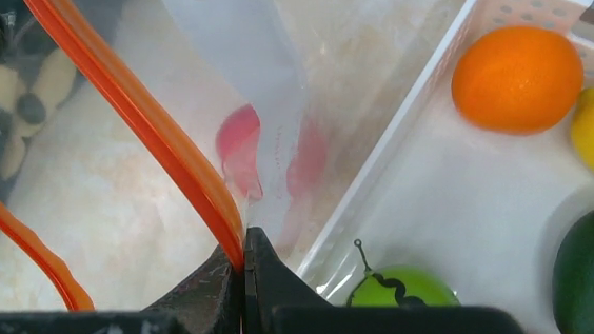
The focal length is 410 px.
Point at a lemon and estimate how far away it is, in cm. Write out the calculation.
Position in the image: (583, 118)
Opposite edges: (582, 92), (582, 158)
Size in the image = 158 - 92 = 66 px
True size ≈ 4.6 cm
Depth = focal length * true size / size in the image = 410 * 4.6 / 66 = 28.6 cm
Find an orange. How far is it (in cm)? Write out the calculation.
Position in the image: (517, 81)
Opposite edges: (518, 26), (518, 134)
Size in the image = 134 - 26 = 108 px
True size ≈ 7.1 cm
Depth = focal length * true size / size in the image = 410 * 7.1 / 108 = 27.0 cm
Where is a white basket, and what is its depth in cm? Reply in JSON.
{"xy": [459, 200], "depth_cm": 32.8}
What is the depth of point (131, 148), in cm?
41.4
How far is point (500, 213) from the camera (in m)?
0.32
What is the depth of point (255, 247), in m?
0.11
